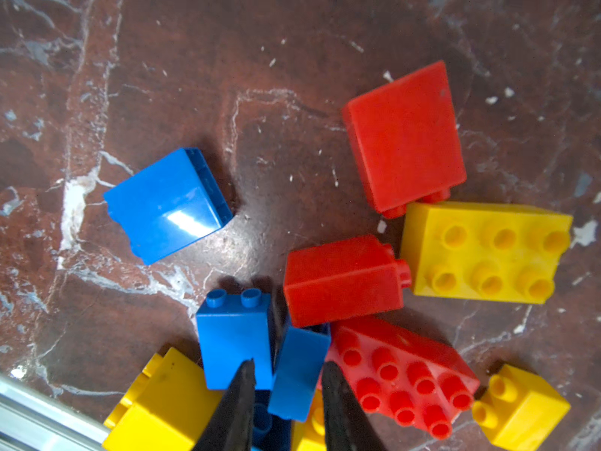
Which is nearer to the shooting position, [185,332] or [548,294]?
[548,294]

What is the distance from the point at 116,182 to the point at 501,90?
16.0cm

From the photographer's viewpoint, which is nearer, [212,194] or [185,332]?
[212,194]

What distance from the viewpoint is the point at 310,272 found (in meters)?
0.09

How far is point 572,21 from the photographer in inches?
3.70

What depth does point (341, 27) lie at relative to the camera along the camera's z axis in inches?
3.72

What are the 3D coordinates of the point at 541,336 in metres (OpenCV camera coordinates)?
(0.113, 0.049, 0.126)

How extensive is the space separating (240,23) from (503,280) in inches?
5.11

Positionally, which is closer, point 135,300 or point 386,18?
point 386,18

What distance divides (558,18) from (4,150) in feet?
0.74

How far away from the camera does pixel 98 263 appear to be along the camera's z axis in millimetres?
119

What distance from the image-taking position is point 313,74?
3.87 inches

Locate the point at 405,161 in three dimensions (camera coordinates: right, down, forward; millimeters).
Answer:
(36, -21, 91)

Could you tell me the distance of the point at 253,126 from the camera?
10.3cm

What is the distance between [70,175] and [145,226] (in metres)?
0.05

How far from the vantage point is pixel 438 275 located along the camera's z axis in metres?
0.09

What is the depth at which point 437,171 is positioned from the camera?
0.09 m

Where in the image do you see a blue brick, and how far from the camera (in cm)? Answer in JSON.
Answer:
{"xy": [301, 351], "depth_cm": 9.8}
